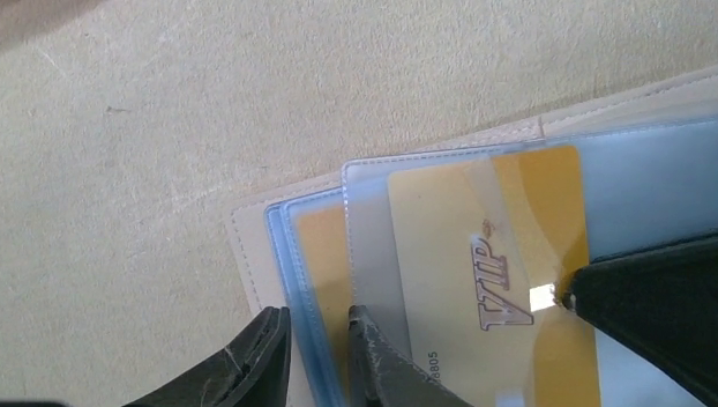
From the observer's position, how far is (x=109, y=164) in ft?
0.526

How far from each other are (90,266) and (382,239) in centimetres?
10.0

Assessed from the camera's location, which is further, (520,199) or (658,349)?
(520,199)

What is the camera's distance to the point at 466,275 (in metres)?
0.149

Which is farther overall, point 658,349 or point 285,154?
point 285,154

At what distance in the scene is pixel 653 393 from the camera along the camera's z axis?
6.06 inches

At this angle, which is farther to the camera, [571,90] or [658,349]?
[571,90]

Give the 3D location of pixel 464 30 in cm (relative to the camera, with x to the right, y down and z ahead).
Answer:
(3.1, -5.1, 15.2)

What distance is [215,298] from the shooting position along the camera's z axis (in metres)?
0.163

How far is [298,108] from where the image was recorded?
0.513ft

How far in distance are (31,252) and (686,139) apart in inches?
8.37

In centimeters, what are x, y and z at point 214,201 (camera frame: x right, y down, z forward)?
(-4.7, 0.0, 16.0)

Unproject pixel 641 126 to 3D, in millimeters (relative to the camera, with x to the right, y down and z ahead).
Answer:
(84, -23, 151)

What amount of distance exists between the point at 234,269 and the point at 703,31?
159mm

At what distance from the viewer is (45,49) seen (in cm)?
15.8

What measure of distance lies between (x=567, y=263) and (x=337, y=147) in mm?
77

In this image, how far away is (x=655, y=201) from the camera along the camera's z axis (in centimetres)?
15.0

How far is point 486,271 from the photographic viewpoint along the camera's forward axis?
5.84 inches

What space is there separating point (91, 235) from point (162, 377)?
54mm

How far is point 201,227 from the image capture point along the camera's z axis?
0.161m

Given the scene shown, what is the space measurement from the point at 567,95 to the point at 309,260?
0.306ft
